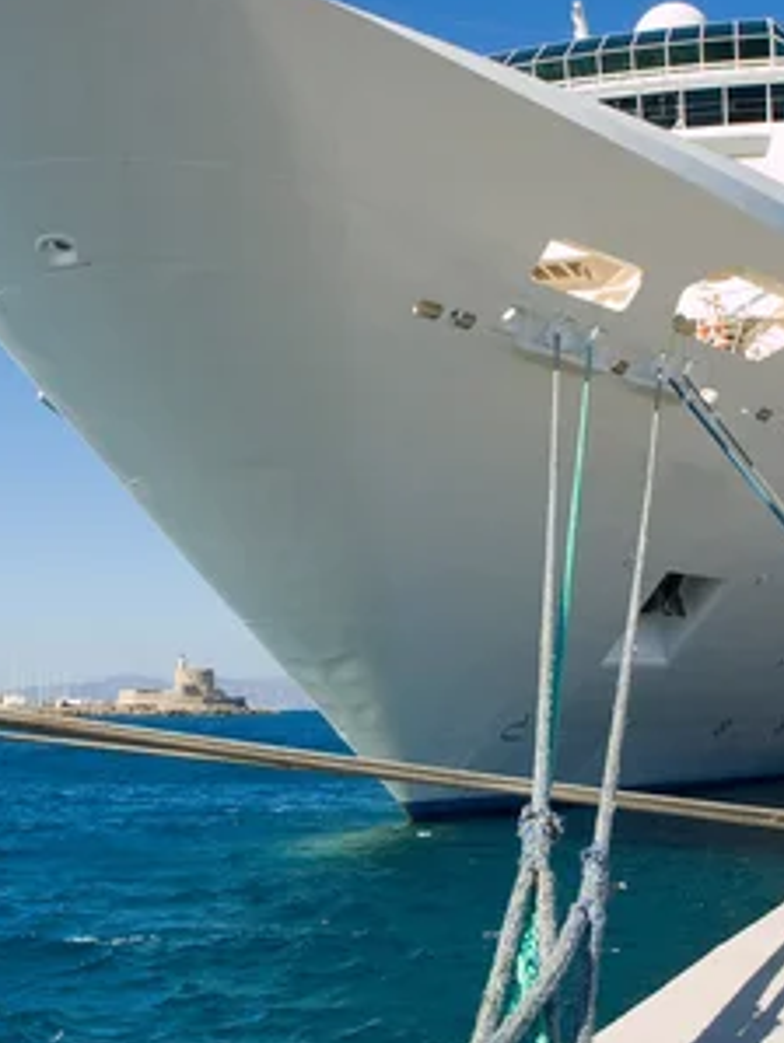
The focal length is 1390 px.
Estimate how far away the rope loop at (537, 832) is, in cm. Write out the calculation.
Endpoints: (532, 801), (532, 863)
Actual size ≈ 21.7 cm
Size in the image = 863 - 801 = 62 px
Distance = focal length * actual size / size in the image = 1390 * 21.7 / 62 = 486.5 cm
